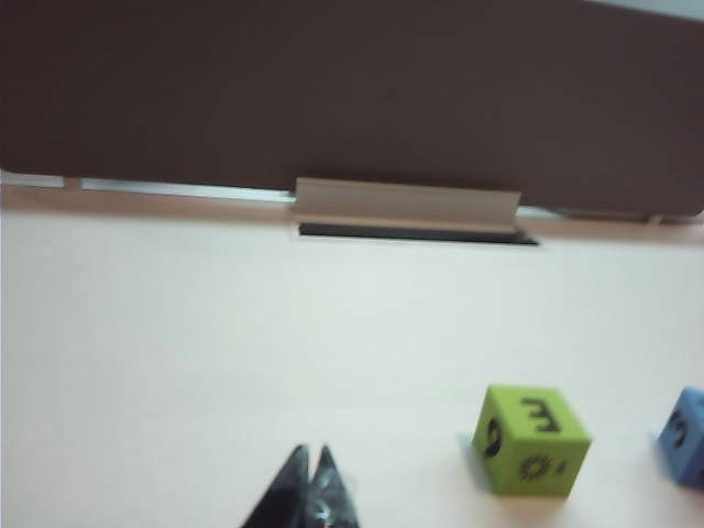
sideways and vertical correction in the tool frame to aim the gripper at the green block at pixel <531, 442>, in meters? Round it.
0.11 meters to the right; 0.17 meters down
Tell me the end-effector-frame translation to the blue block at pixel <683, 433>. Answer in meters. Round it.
0.24 meters to the right; 0.20 meters down; 0.19 meters forward
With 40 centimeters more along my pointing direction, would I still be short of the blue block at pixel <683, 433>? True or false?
false
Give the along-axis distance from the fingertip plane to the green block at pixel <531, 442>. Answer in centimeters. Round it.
15 centimeters
